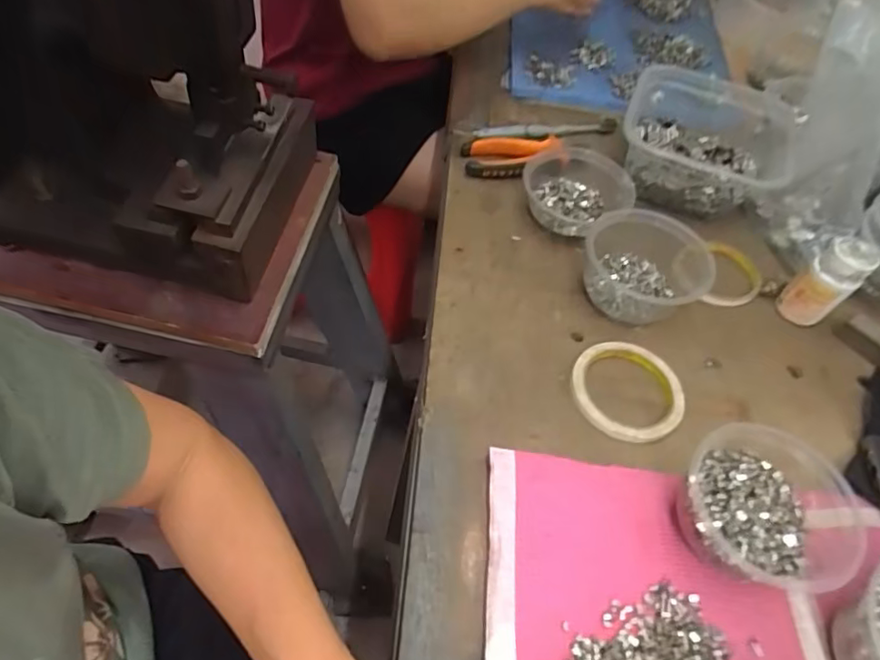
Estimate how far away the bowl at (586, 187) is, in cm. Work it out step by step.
Endpoints: (525, 192), (635, 192)
Real span: about 11.9 cm
Apparent span = 635 - 525 = 110 px
Focal length: about 570 px
Depth = focal length * real span / apparent span = 570 * 11.9 / 110 = 61.7 cm
